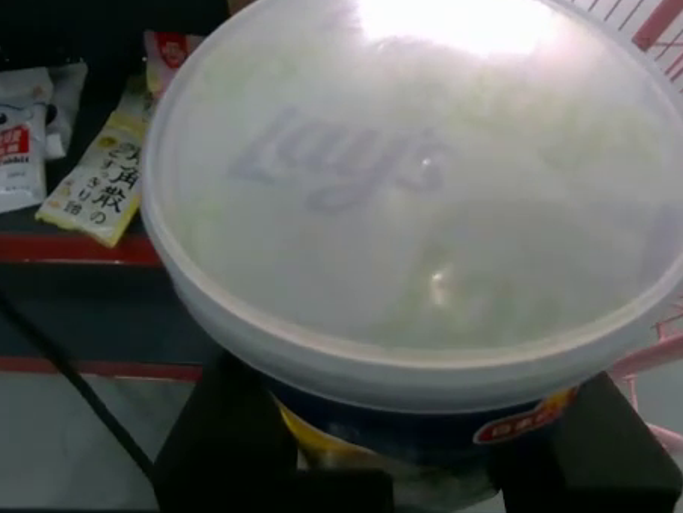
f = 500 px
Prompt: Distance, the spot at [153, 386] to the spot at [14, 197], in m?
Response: 0.515

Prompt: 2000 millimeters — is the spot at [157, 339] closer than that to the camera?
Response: yes

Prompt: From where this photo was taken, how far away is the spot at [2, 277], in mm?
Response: 1074

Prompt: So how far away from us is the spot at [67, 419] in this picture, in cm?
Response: 103.7

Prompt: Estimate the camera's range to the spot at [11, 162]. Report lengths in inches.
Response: 26.4

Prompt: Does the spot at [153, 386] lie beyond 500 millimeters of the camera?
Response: yes

